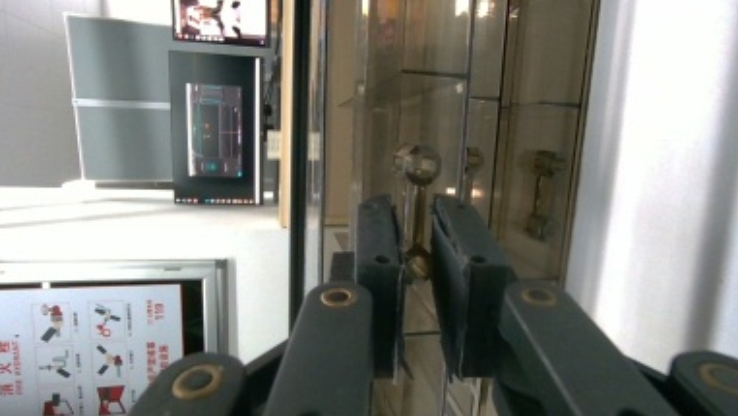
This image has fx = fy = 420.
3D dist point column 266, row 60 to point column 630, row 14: 69.3 inches
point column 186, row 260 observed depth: 53.6 inches
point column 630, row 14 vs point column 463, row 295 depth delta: 2.8 inches
